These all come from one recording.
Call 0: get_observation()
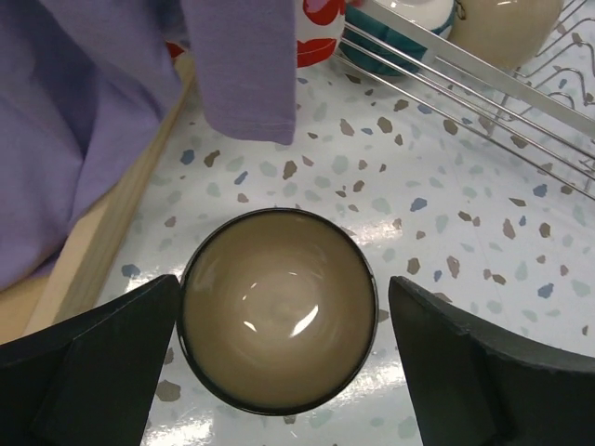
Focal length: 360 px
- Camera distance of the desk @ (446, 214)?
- ~0.352 m
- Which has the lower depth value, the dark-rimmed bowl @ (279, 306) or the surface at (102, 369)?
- the surface at (102, 369)
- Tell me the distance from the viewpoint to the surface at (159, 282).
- ~0.131 m
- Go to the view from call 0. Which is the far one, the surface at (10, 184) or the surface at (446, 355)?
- the surface at (10, 184)
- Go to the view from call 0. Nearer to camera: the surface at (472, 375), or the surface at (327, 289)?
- the surface at (472, 375)
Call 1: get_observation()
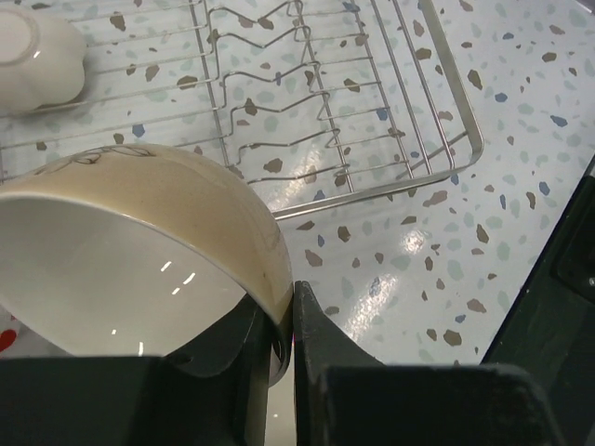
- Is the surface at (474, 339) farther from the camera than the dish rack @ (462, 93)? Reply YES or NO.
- YES
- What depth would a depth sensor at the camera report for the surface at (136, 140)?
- ~0.356 m
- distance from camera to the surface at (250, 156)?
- ~0.366 m
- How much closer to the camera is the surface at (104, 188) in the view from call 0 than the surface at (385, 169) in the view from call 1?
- 0.119 m
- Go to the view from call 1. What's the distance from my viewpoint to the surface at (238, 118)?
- ~0.373 m
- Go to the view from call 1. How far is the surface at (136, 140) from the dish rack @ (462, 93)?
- ~0.299 m
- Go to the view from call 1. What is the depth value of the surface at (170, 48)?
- ~0.381 m
